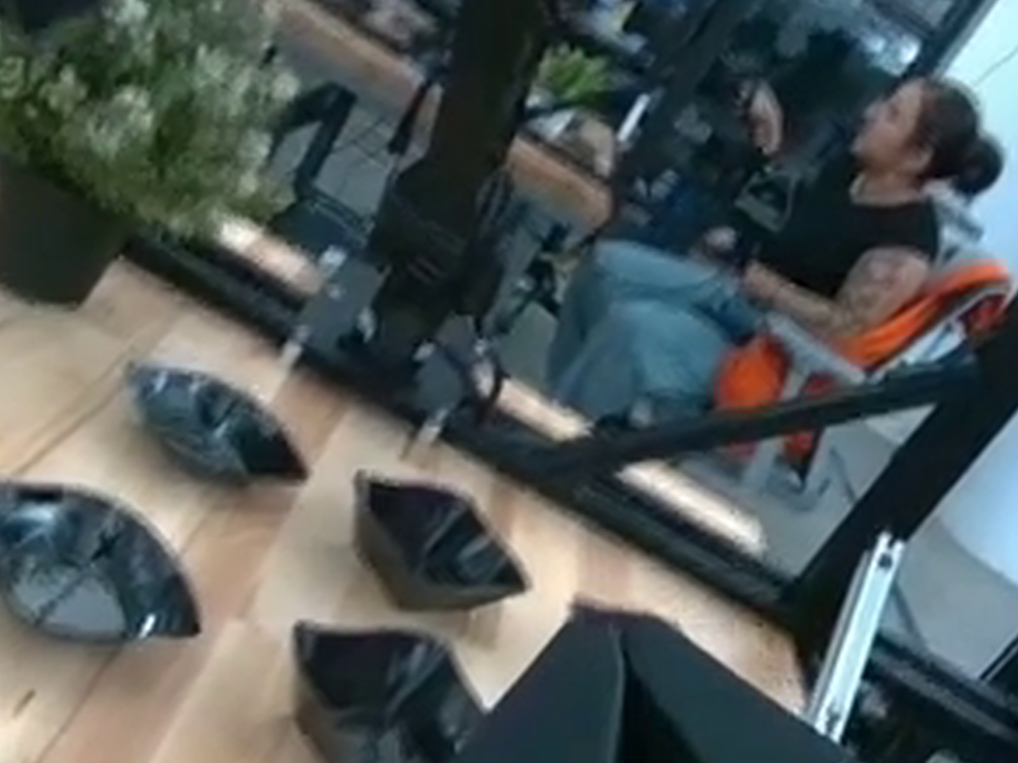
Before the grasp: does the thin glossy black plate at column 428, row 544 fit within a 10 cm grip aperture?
Yes

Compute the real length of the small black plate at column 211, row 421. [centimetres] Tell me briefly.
10.3 cm.

